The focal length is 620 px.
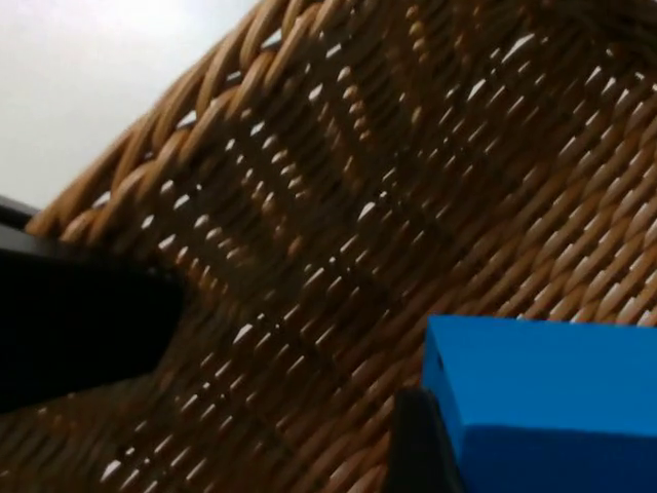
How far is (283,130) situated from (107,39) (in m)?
0.24

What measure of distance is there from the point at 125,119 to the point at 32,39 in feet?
0.25

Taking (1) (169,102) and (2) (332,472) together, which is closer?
(1) (169,102)

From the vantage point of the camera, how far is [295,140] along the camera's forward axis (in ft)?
0.52

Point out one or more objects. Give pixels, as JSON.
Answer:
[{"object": "woven floor", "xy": [390, 205]}, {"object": "blue cube", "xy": [549, 406]}]

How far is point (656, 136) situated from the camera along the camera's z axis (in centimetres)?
22.3

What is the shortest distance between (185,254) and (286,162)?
0.04 metres

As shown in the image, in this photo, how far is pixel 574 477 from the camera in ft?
0.31

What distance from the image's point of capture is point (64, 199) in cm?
12.3

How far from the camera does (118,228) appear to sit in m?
0.13

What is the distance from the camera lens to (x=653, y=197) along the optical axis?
0.22 metres

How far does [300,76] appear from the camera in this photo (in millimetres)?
147

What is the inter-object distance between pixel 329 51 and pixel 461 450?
3.91 inches

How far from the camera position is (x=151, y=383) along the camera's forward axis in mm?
169

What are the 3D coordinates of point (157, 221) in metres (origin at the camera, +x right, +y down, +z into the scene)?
(-0.037, -0.009, 0.135)

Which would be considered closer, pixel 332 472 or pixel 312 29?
pixel 312 29

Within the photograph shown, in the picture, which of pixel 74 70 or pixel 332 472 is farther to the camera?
pixel 74 70

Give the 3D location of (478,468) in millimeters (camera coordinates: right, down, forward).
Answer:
(22, 30, 93)
